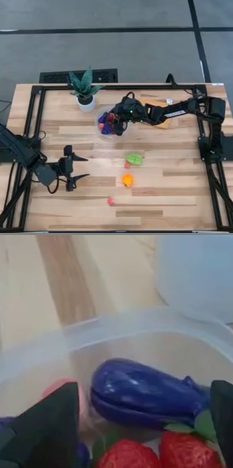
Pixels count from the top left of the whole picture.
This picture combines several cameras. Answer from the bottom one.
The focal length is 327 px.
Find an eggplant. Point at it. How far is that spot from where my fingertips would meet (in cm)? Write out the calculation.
Where the fingertips would meet: at (146, 393), depth ~ 10.9 cm
Eggplant: at (146, 394), depth ~ 16.0 cm
Forward = object depth - fingertip depth = 16.0 - 10.9 = 5.1 cm
Right of the fingertips ~ 0.4 cm
Down from the fingertips ~ 0.9 cm
Distance = sqrt(forward**2 + right**2 + down**2) = sqrt(5.1**2 + 0.4**2 + 0.9**2) = 5.2 cm
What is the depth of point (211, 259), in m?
0.20
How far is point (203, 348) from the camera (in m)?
0.22
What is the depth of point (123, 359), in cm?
17.6
